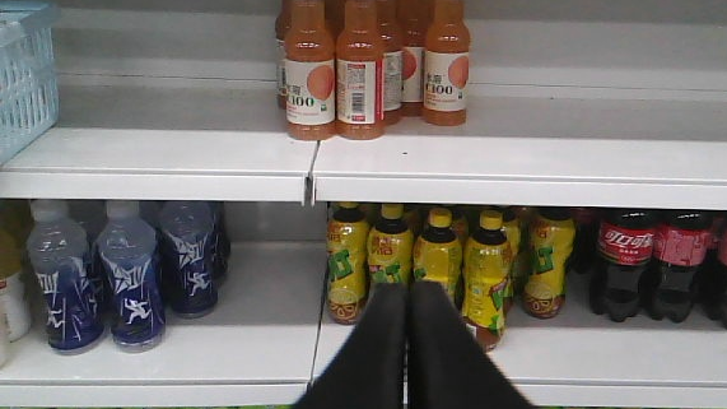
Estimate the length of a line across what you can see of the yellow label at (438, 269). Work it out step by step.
True span: about 6.3 cm
Edge pixels: (413, 269), (459, 270)
Apparent span = sqrt((459 - 413)^2 + (270 - 269)^2) = 46 px
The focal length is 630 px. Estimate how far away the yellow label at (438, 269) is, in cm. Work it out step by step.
Depth = focal length * true span / apparent span = 630 * 6.3 / 46 = 86.3 cm
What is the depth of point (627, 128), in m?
0.92
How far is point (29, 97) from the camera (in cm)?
75.1
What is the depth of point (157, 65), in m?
1.01
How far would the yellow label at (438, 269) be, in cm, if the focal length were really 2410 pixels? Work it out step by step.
Depth = focal length * true span / apparent span = 2410 * 6.3 / 46 = 330.1 cm
